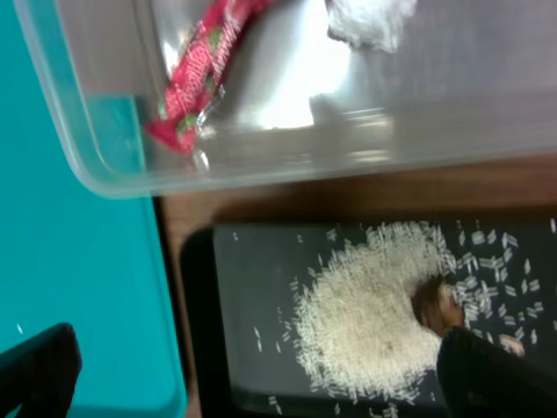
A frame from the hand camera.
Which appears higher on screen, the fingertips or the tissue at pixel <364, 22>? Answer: the tissue at pixel <364, 22>
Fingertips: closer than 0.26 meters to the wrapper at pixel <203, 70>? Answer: yes
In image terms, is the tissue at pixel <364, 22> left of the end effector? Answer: no
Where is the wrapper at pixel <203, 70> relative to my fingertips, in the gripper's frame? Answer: left 2.8 centimeters, then up 5.5 centimeters, then forward 13.2 centimeters
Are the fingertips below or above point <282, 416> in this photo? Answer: above
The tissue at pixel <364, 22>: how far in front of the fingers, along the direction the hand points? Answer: ~13.5 centimeters
